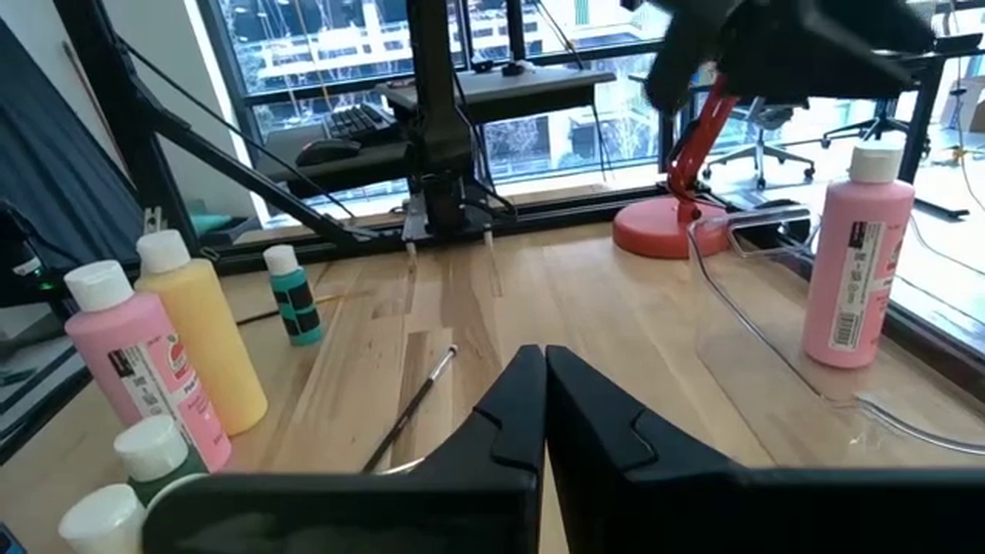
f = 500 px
> If the gripper swept sideways toward the white cap located at [100, 290], which of its sides, left or right, would the gripper reach first, as seen from the camera?
Right
> Measuring x from the photo's centre, increasing to the left, is the white cap located at [100, 290]'s horizontal error negative or positive?
Positive
> Is a small rightward camera yaw a good way to centre the yellow bottle located at [179, 277]?
No
> Splitting the image down the middle and listing items per half, on which half's list, right or left, does the pink paint bottle located at [120, 331] not appear?
Right
> To get the pink paint bottle located at [120, 331] more centred, should the arm rotate the camera a bit left?
Yes
